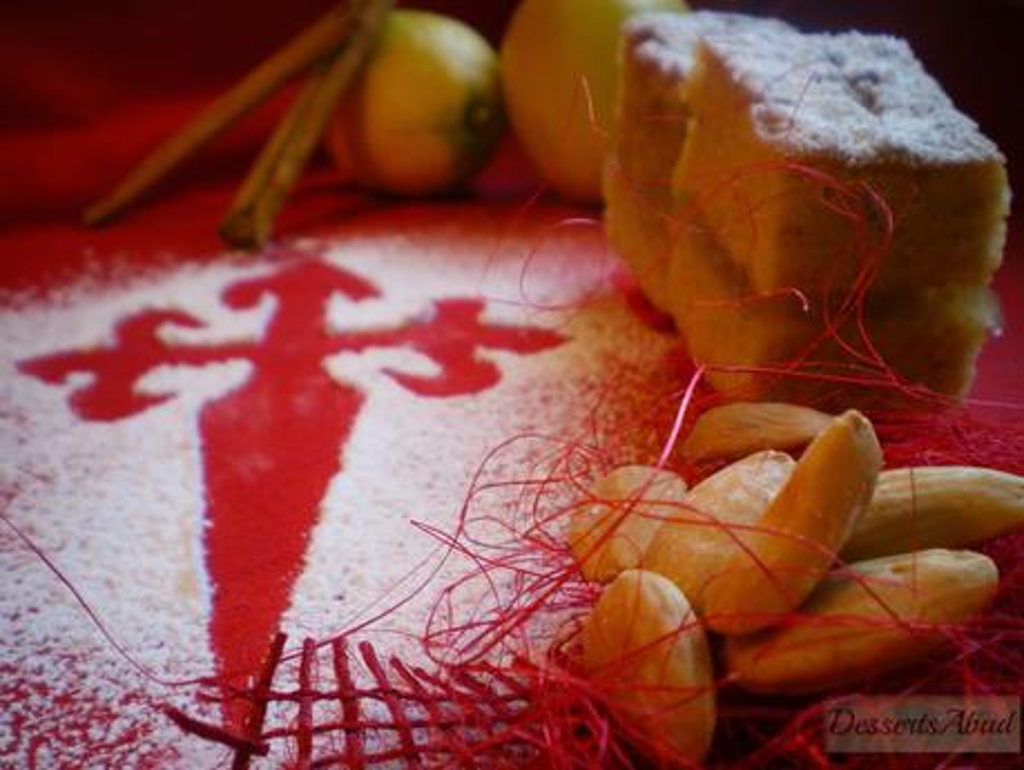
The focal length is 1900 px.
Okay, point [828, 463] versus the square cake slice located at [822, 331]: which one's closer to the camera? point [828, 463]
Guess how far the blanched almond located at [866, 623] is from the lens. 0.163 metres
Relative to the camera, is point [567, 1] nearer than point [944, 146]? no
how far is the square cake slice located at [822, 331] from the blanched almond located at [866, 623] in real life 0.056 metres
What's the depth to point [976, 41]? 0.303 metres
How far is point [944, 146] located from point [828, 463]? 0.054 metres
